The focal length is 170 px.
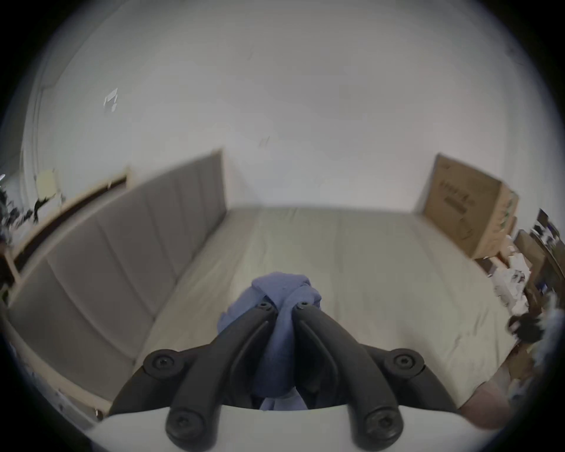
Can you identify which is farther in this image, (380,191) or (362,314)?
(380,191)

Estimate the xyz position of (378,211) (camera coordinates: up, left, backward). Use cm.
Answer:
(10.8, -68.8, -107.7)

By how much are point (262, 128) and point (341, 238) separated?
0.75 m

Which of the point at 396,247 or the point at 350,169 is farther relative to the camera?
the point at 350,169

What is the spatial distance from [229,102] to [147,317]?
3.597 feet

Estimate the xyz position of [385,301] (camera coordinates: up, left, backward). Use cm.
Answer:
(-25.1, -34.4, -45.6)

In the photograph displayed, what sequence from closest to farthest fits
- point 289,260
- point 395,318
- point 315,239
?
1. point 395,318
2. point 289,260
3. point 315,239

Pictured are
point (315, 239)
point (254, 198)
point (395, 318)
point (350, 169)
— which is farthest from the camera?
point (254, 198)

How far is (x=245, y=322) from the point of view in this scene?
76mm

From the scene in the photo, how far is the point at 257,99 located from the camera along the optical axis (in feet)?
2.54

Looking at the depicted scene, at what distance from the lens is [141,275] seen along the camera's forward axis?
1.108 ft

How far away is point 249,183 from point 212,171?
287mm

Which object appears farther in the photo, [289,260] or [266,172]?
[266,172]

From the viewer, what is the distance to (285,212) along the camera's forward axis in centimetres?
107.1

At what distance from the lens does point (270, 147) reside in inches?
36.17

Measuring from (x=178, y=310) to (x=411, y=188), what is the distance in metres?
1.50

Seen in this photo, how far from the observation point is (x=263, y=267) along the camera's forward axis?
2.075 feet

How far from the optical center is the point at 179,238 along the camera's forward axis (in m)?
0.54

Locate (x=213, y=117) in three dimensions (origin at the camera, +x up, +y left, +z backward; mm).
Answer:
(665, 423, -827)

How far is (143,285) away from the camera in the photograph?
34.3 cm

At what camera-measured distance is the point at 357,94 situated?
2.341ft

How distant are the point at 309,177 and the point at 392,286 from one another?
758mm

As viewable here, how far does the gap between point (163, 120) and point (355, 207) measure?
1.48m
